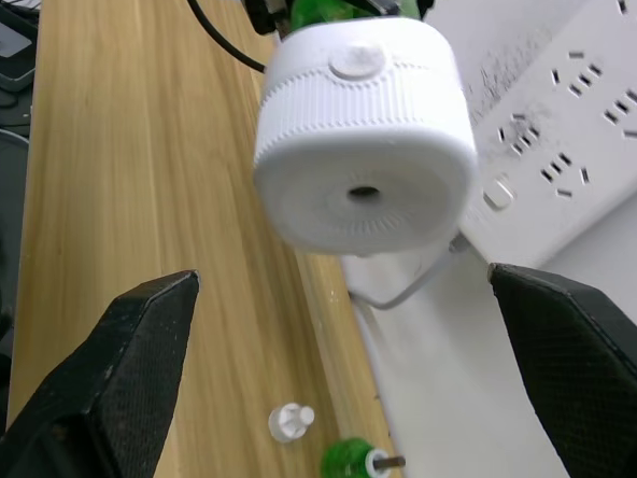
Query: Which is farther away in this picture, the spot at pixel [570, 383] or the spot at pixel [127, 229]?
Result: spot at pixel [127, 229]
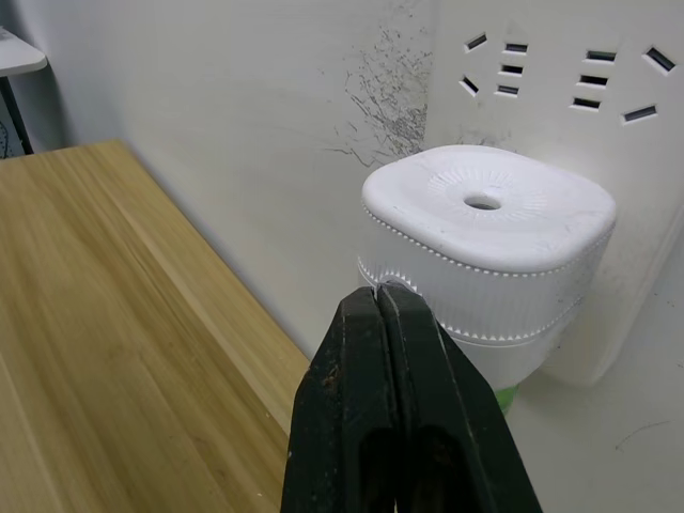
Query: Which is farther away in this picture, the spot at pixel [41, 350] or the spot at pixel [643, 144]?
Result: spot at pixel [41, 350]
